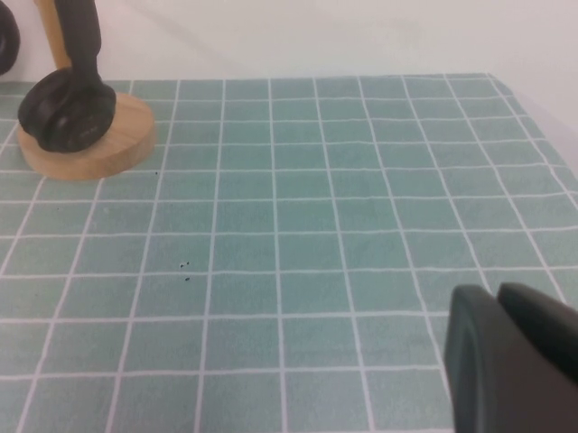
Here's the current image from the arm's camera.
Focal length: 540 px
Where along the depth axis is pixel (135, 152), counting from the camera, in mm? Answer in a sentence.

The depth of pixel (135, 152) is 478 mm.

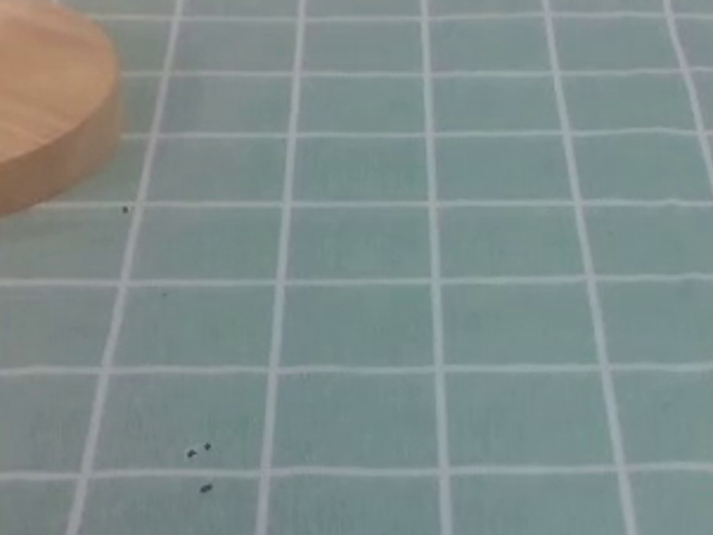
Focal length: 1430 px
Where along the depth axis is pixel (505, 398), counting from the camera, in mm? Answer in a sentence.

The depth of pixel (505, 398) is 404 mm.

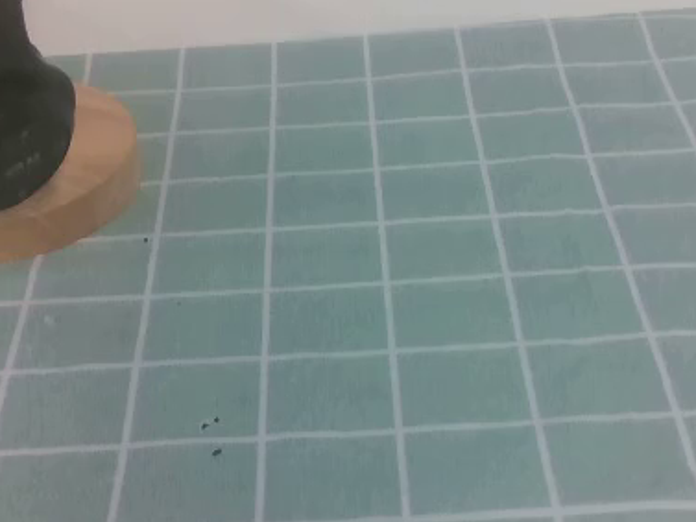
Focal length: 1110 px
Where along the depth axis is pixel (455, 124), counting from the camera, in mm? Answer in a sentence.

The depth of pixel (455, 124) is 540 mm.

